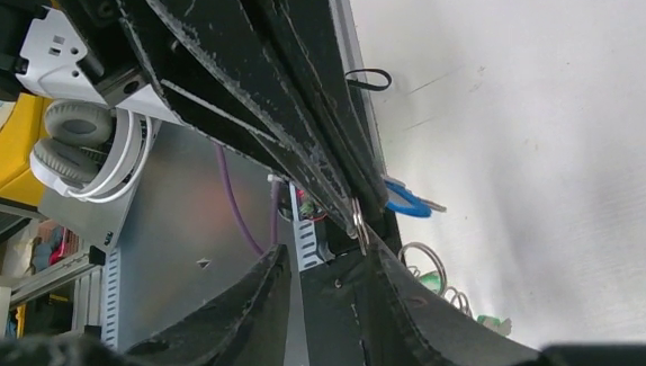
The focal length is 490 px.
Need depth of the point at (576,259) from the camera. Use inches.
About 15.1 in from the camera.
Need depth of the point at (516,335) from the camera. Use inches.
About 15.5 in from the camera.
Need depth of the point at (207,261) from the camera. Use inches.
About 25.1 in from the camera.
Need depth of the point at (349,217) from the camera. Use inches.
About 6.9 in from the camera.
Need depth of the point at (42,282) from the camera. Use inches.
About 32.8 in from the camera.
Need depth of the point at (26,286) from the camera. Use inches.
About 34.1 in from the camera.
